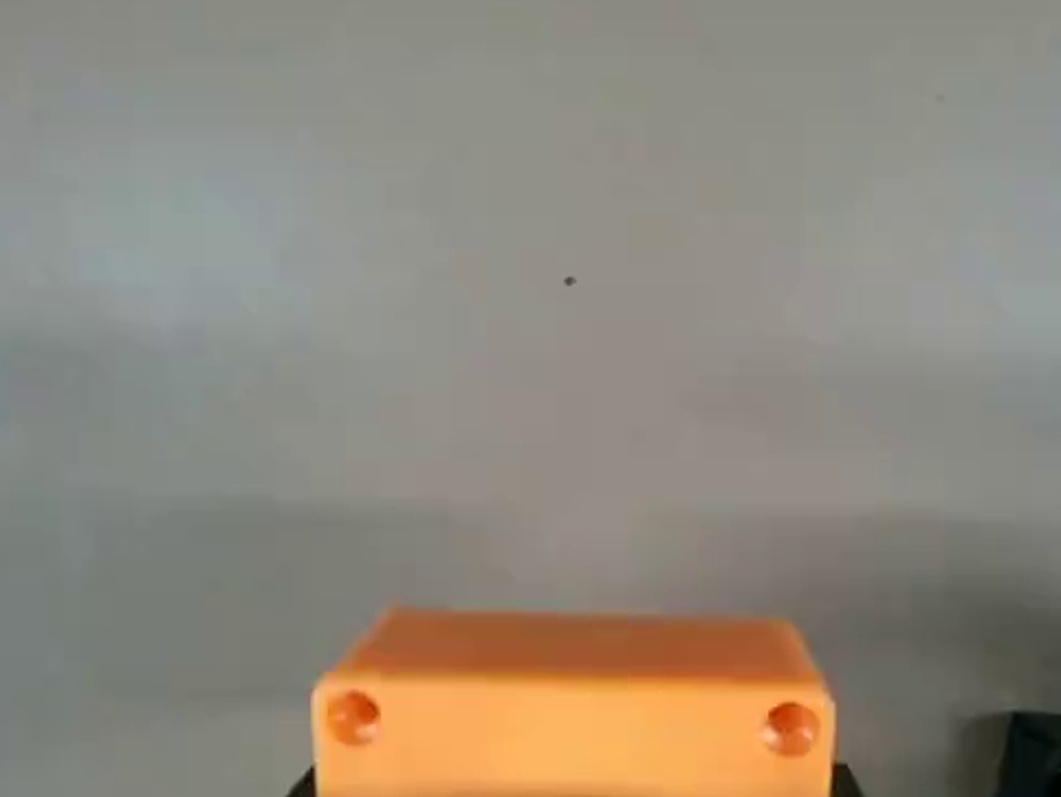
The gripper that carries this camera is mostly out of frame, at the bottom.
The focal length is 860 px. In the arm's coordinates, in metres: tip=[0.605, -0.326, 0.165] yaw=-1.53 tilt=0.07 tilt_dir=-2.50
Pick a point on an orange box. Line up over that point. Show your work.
Orange box: at (478, 736)
Going straight down, the gripper lands at: (598, 559)
Offset right in the picture ~ -0.014 m
Offset up in the picture ~ 0.023 m (measured in the arm's xy plane; from this camera angle, the point appears below the landing spot)
Picture right, in the arm's axes = (cos(yaw), sin(yaw)) = (cos(-1.53), sin(-1.53)) = (0.041, -0.999)
Picture up, in the arm's axes = (-sin(yaw), cos(yaw)) = (0.999, 0.041)
Move = offset right * picture right + offset up * picture up = -0.014 * (0.041, -0.999) + 0.023 * (0.999, 0.041) = (0.022, 0.015) m
New position = tip + move = (0.605, -0.326) + (0.022, 0.015) = (0.627, -0.311) m
Length of the move = sqrt(0.022**2 + 0.015**2) = 0.027 m
Lined up to begin with (within 0.02 m)? 0.027 >= 0.02, so no
